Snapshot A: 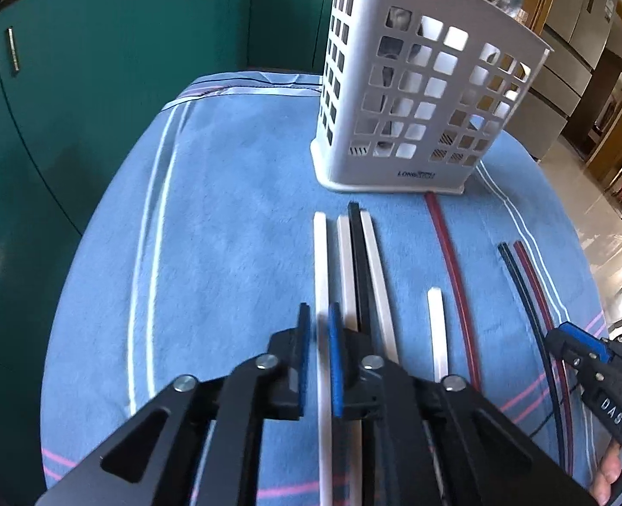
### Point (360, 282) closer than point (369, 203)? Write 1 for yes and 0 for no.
1

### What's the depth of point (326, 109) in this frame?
16.4 centimetres.

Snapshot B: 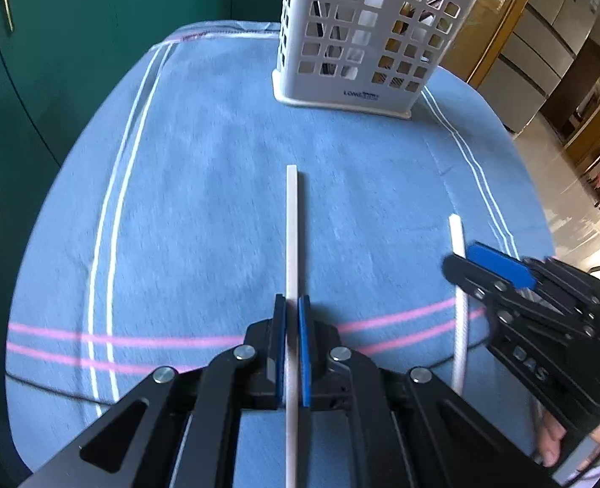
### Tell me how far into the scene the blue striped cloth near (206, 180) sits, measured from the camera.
15.5 centimetres.

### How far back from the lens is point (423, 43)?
14.3 centimetres.

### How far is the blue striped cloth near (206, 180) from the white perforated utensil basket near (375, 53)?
16.0 centimetres.

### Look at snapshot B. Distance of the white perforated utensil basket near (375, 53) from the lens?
15.6 centimetres.

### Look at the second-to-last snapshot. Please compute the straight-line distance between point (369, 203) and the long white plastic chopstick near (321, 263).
6.5 centimetres.

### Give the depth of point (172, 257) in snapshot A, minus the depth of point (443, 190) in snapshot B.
-4.9 centimetres.

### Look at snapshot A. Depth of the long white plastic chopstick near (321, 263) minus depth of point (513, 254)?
-2.9 centimetres.

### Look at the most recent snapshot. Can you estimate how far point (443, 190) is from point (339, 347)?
17.5 centimetres.

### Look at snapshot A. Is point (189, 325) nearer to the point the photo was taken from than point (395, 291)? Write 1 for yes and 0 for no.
1

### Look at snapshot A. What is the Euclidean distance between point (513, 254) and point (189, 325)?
24.8 centimetres.

